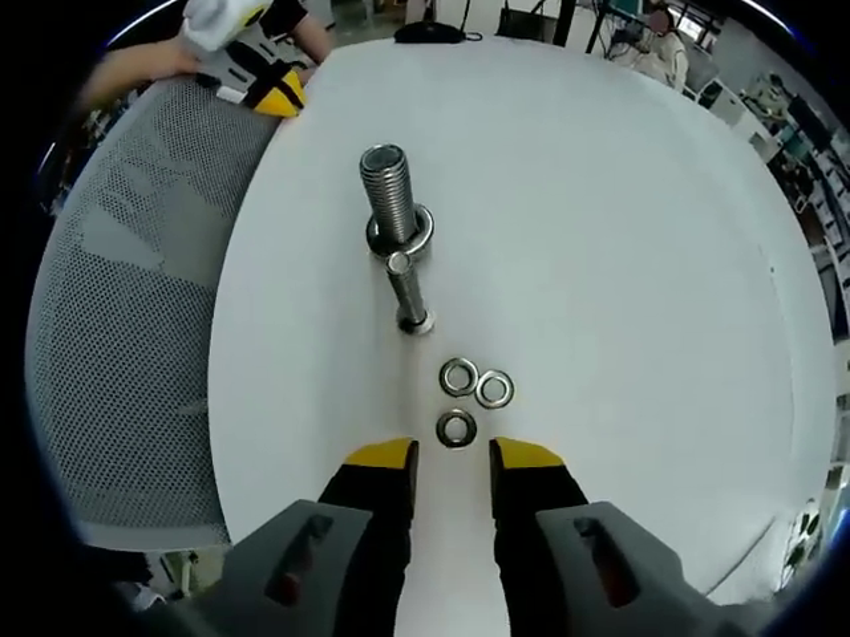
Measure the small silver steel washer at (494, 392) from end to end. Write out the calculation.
True span ~ 1.9 cm
Edges: (494, 370), (494, 408)
Span in the image = 408 - 370 = 38 px
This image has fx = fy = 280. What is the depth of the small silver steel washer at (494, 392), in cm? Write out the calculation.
Distance = focal length * true span / span in the image = 280 * 1.9 / 38 = 14.0 cm
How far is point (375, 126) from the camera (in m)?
0.20
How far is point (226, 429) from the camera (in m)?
0.12
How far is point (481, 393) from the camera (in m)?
0.13
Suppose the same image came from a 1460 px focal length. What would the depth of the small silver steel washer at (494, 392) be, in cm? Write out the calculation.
Distance = focal length * true span / span in the image = 1460 * 1.9 / 38 = 73.0 cm
